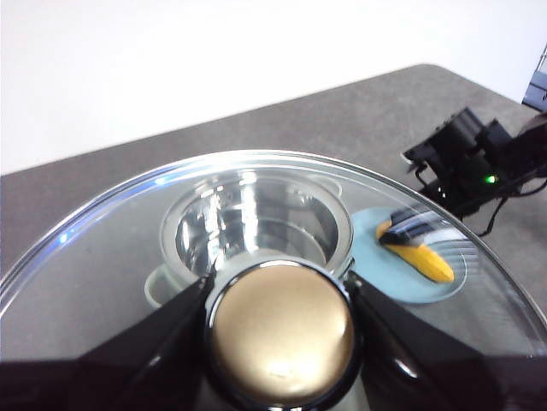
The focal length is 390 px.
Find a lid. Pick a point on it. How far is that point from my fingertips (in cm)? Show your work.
Where the fingertips would meet: at (279, 284), depth ≈ 13.3 cm
Lid: at (223, 210), depth ≈ 20.0 cm
Ahead = object depth - fingertip depth = 20.0 - 13.3 = 6.7 cm
Right of the fingertips ≈ -2.9 cm
Down from the fingertips ≈ -2.5 cm
Distance = √(ahead² + right² + down²) = √(6.7² + (-2.9)² + (-2.5)²) = 7.7 cm
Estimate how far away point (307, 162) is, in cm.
20.0
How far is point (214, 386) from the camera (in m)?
0.096
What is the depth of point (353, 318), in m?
0.105
